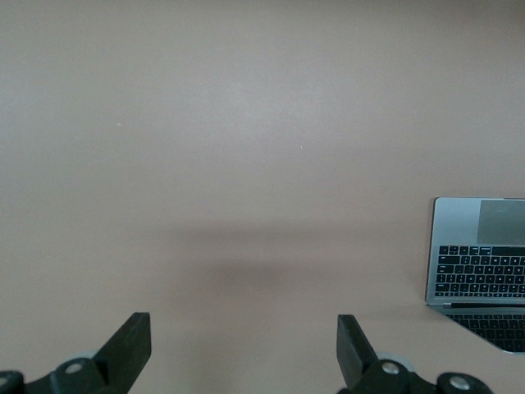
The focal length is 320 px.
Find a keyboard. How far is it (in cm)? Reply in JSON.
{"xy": [471, 271], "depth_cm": 60.0}
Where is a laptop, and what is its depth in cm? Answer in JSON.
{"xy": [477, 256], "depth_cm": 59.6}
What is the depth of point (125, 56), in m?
0.56
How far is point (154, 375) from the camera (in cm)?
63.4
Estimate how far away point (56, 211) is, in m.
0.59
